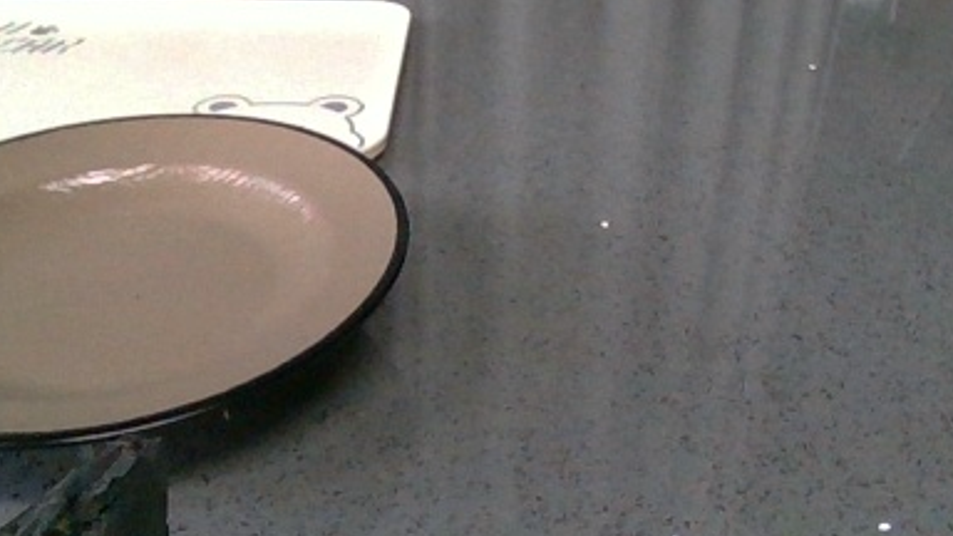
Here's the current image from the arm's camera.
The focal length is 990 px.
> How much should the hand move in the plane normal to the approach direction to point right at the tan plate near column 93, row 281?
Move the gripper 159 millimetres to the left and 142 millimetres down.
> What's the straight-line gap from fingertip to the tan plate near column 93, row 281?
The fingertips are 336 millimetres from the tan plate.
